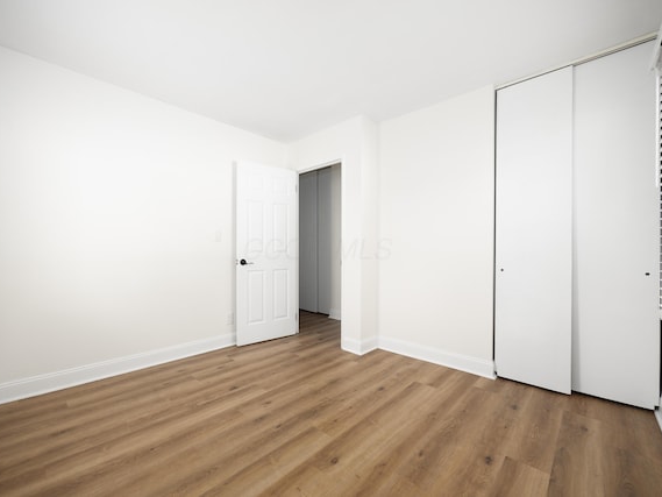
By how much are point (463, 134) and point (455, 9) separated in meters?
1.20

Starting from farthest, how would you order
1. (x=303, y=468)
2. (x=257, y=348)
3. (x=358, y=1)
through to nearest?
(x=257, y=348) > (x=358, y=1) > (x=303, y=468)

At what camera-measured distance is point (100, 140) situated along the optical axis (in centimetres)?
253

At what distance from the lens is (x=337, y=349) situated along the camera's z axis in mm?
3390

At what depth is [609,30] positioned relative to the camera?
2.10 metres

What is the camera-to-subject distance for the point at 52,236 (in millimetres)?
2275

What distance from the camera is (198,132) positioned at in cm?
320

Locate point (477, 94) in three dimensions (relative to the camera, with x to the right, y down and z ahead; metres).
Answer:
(1.36, -1.43, 2.83)

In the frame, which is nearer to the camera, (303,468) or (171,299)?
(303,468)

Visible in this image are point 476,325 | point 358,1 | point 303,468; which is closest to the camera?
point 303,468

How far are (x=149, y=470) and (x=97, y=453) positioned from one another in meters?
0.39

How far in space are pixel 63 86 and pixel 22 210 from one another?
3.50 feet

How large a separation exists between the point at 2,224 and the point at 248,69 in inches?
87.1

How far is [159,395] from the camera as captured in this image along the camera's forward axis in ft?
7.38

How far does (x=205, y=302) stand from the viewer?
3.24m

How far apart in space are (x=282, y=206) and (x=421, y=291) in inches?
79.5

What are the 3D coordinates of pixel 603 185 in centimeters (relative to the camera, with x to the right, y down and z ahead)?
(204, -47, 232)

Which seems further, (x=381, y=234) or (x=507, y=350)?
(x=381, y=234)

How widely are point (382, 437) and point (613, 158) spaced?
258 centimetres

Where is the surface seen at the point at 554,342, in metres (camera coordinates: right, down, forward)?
(1.77, 0.75, 2.45)

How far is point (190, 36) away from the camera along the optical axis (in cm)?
205

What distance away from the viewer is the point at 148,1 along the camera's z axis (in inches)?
68.9

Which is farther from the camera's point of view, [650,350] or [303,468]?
[650,350]
